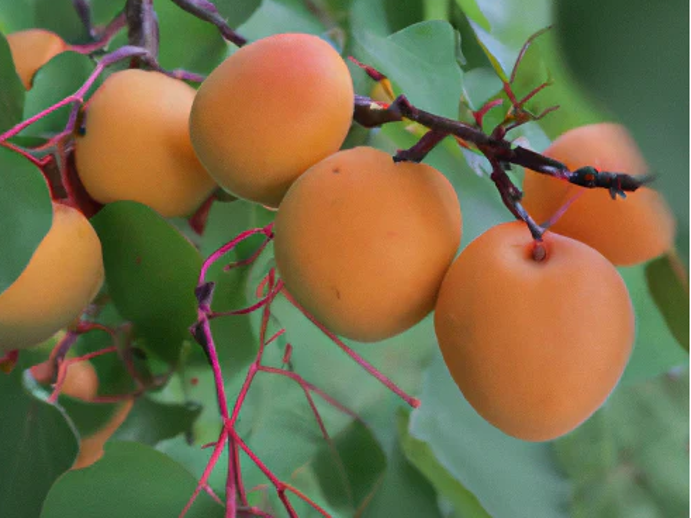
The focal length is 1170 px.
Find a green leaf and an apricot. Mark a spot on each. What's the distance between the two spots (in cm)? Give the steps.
Green leaf: pixel (149, 275), depth ≈ 29.9 cm
Apricot: pixel (534, 331), depth ≈ 23.3 cm
Offset across the image ≈ 8.3 cm
Depth offset = 29.9 - 23.3 = 6.6 cm
Straight-line distance = √(offset across the image² + depth offset²) = √(8.3² + 6.6²) = 10.6 cm
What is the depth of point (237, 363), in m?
0.329
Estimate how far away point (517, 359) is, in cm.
23.4
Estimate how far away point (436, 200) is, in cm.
24.8
